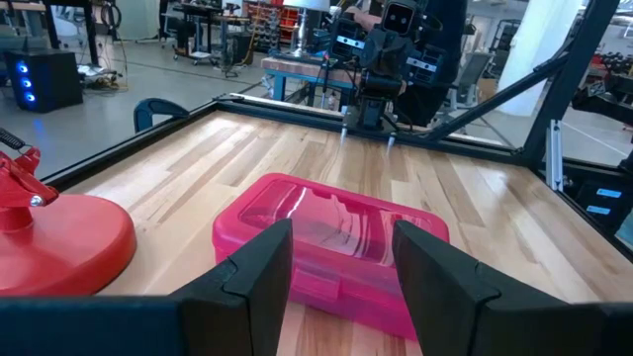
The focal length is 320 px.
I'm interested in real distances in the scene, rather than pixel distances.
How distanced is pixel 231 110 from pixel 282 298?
28.29 inches

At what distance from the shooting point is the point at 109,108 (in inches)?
120.75

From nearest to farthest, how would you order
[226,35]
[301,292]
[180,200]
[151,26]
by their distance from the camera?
[301,292], [180,200], [226,35], [151,26]

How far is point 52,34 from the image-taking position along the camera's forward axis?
10.250ft

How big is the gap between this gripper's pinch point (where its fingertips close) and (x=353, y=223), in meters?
0.21

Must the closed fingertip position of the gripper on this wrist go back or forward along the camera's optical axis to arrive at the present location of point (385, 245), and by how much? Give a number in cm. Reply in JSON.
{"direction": "forward", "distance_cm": 18.3}

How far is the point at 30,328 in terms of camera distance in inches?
1.36

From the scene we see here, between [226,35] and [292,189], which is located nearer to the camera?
[292,189]

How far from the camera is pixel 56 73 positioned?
275.8cm

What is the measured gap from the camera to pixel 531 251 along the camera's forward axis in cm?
40.5

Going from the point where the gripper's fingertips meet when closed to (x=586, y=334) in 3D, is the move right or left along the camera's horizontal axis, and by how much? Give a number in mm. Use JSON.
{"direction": "right", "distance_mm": 24}

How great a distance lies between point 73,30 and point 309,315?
197.89 inches

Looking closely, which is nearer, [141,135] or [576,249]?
[576,249]

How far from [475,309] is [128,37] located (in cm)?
577.3

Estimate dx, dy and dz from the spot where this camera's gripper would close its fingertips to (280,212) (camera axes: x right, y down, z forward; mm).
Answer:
(-48, 12, 212)

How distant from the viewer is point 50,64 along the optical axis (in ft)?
8.84

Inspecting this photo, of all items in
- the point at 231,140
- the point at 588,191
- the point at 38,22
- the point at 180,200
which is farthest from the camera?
the point at 38,22

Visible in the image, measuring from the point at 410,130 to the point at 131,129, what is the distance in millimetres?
2677

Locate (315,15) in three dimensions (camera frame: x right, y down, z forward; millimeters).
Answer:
(-22, -1009, 1946)

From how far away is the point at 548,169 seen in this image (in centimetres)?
63.3

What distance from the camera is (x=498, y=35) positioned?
13.124 ft

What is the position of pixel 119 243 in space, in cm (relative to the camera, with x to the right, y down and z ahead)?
(-17.8, 5.6, 28.3)

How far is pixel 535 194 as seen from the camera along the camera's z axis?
57.5cm

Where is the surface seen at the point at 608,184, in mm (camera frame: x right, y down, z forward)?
(621, 8, 678)

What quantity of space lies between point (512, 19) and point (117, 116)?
14.855 ft

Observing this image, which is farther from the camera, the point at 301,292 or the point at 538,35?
the point at 538,35

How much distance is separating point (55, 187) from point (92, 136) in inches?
100.38
